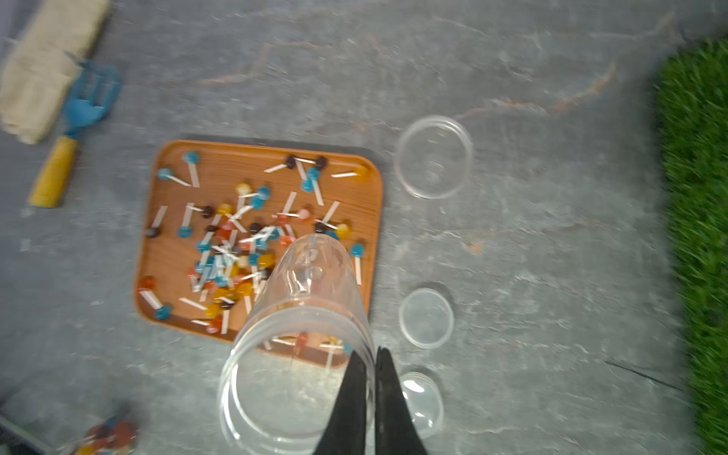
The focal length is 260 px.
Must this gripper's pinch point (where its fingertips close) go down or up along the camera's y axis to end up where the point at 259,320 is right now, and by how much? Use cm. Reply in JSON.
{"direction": "up", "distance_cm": 1.8}

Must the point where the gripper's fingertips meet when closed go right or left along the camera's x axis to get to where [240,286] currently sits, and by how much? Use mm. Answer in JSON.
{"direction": "left", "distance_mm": 152}

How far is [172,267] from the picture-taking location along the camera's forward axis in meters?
0.33

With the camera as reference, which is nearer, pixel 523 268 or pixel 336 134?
pixel 523 268

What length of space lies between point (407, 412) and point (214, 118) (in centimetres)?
39.2

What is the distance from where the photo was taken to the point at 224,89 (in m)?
0.34

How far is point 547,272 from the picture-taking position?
10.22 inches

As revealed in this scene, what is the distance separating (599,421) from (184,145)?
0.55 m

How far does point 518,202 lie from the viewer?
0.882 ft

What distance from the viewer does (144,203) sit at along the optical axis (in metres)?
0.35

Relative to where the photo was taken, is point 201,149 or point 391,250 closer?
point 391,250

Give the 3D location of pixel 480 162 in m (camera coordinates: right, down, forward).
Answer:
(0.125, -0.060, 0.278)

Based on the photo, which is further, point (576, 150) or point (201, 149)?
point (201, 149)

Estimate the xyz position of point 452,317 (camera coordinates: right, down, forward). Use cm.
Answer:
(9.1, 9.4, 26.7)

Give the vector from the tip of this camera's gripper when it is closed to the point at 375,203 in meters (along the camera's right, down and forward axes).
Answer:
(0.011, -0.070, 0.197)

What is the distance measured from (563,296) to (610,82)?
20.9 cm

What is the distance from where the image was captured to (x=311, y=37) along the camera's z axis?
0.32 m

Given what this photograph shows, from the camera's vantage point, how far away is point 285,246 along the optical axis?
306mm

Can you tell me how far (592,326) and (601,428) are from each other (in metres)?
0.09

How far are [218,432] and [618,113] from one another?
557mm

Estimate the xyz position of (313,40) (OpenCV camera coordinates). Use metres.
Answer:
(-0.066, -0.214, 0.323)

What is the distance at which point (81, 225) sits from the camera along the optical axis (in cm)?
37.2

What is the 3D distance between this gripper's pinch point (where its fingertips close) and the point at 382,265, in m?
0.20

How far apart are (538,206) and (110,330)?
55.9 centimetres

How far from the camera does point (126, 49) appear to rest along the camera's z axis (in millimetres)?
378
